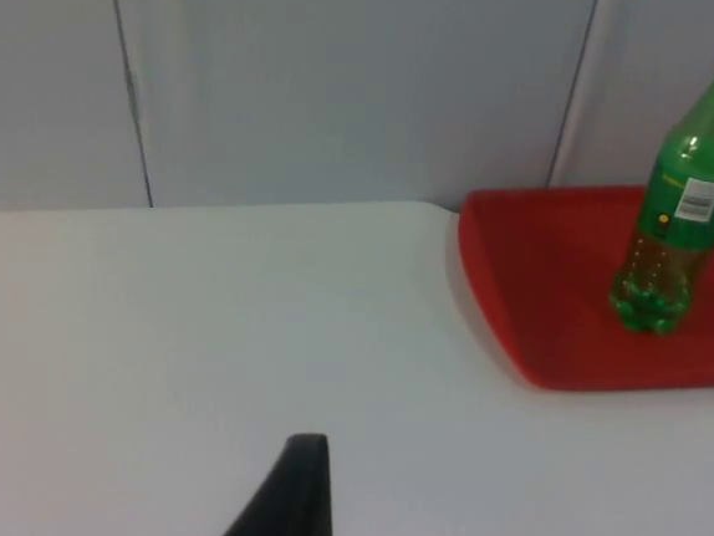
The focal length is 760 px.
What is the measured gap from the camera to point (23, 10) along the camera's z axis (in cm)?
59.0

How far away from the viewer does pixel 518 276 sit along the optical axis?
0.683m

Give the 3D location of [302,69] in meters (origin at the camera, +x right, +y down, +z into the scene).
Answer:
(-0.046, -0.169, 0.652)

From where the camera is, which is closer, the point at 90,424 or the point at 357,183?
the point at 90,424

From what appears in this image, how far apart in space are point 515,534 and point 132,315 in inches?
13.48

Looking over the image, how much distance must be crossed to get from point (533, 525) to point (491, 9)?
406 millimetres

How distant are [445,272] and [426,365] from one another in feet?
0.383

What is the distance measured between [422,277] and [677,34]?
308mm

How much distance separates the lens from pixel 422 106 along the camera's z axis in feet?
2.278

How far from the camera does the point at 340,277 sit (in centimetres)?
67.8

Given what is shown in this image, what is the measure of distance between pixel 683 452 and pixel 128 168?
0.518 metres

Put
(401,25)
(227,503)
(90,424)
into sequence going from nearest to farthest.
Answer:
1. (227,503)
2. (90,424)
3. (401,25)

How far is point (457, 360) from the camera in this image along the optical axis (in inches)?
24.07

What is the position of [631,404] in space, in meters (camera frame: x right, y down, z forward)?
(0.210, 0.105, 0.590)

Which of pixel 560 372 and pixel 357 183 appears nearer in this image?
pixel 560 372

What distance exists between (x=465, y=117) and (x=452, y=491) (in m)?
0.350

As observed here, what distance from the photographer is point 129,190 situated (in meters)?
0.717

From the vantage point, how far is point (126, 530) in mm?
481

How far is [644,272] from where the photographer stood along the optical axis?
1.982ft

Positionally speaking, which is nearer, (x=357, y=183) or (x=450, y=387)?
(x=450, y=387)

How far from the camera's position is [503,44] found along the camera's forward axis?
0.662 metres

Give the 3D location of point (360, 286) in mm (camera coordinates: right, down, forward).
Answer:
(3, 16, 671)

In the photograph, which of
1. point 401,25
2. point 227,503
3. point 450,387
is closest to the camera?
point 227,503
